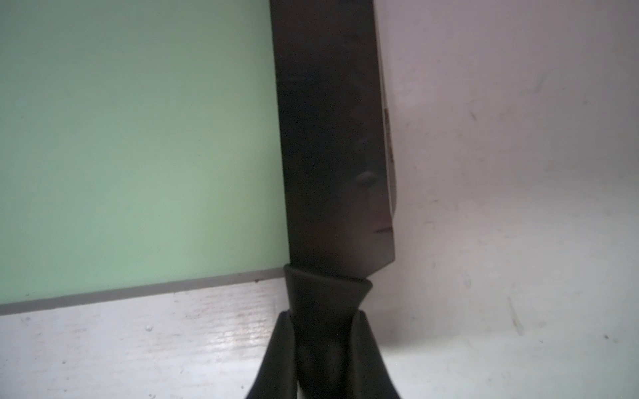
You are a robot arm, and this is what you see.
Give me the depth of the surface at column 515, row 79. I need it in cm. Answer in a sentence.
The surface at column 515, row 79 sits 9.6 cm from the camera.
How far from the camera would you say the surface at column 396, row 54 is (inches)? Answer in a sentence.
Relative to the camera, the surface at column 396, row 54 sits at a depth of 3.8 in.
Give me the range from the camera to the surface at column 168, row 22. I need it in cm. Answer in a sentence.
Along the camera's viewing axis, the surface at column 168, row 22 is 9.6 cm out.
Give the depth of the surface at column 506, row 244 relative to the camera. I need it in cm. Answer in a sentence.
Relative to the camera, the surface at column 506, row 244 sits at a depth of 10.0 cm.
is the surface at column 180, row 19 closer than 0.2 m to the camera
Yes
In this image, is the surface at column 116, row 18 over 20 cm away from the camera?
No
